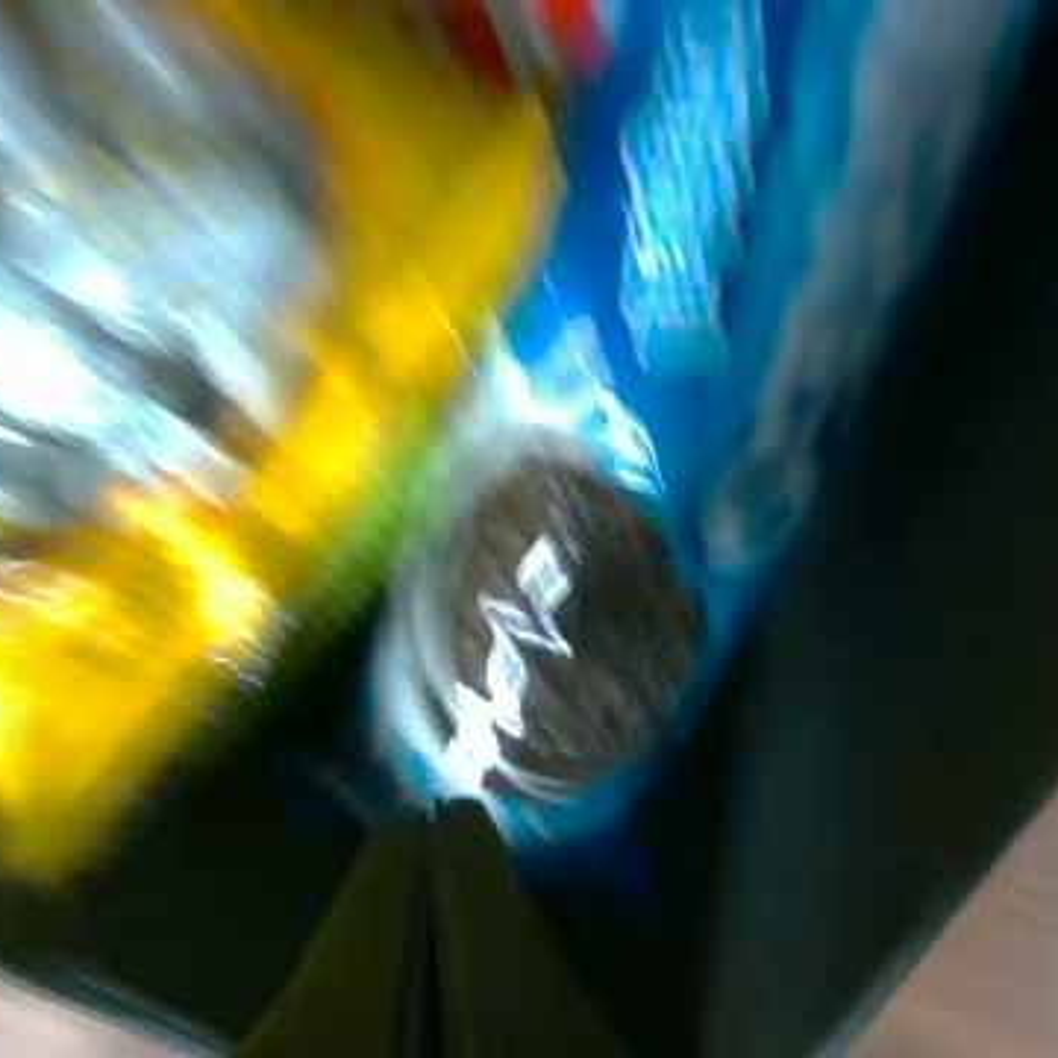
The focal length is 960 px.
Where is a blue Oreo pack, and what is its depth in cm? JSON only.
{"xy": [783, 116], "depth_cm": 10.4}
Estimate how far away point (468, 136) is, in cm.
10.7
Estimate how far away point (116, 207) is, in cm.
9.7
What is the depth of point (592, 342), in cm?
11.5
